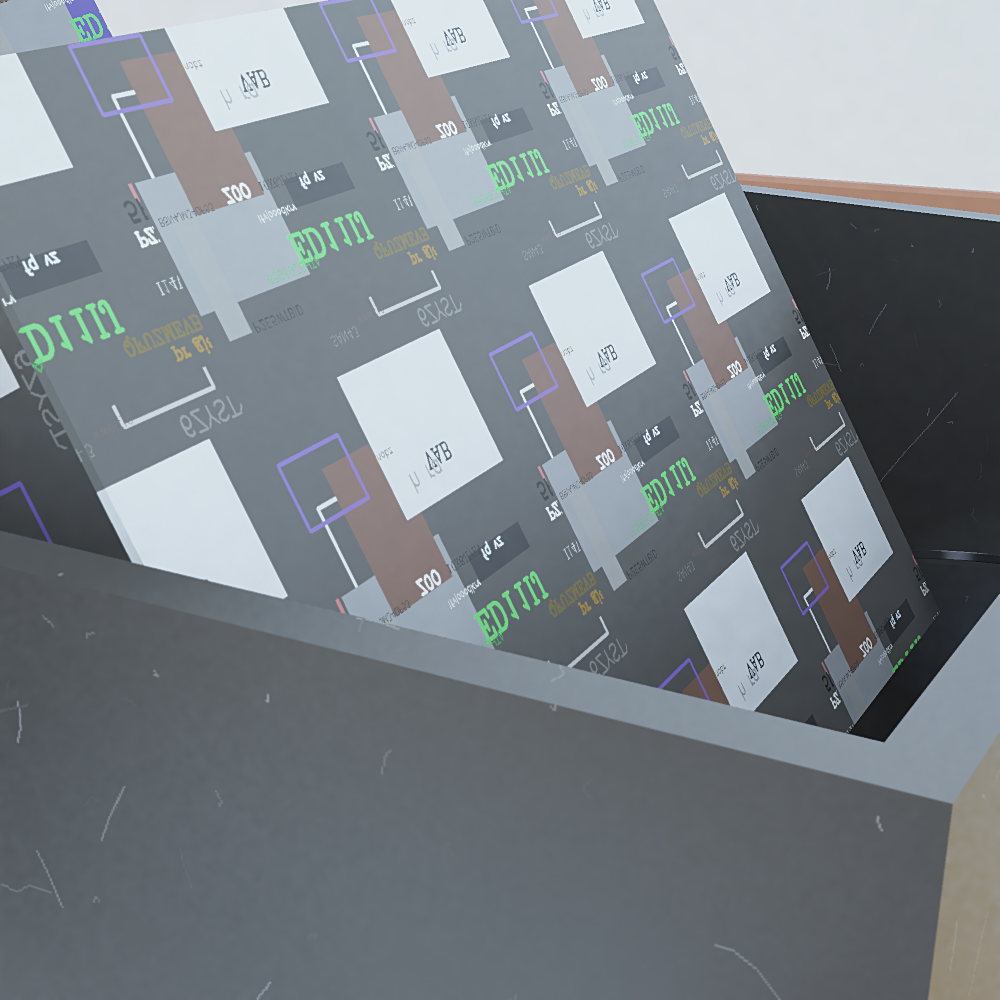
| the surface at <194, 133> or the surface at <673, 24> nearer camera | the surface at <194, 133> |
| the surface at <918, 610> farther than the surface at <236, 241> by | 14.8 cm |
| range to the surface at <464, 615> | 29.2 cm |
| measured distance the surface at <194, 133> to the surface at <464, 615> | 8.1 cm |
| the surface at <178, 570> z-depth | 24.6 cm |
| direct distance the surface at <922, 590>–the surface at <178, 570> | 23.0 cm |
| the surface at <922, 590> depth from viewpoint | 43.2 cm |
| measured distance the surface at <236, 241> to the surface at <673, 24> | 356.8 cm |
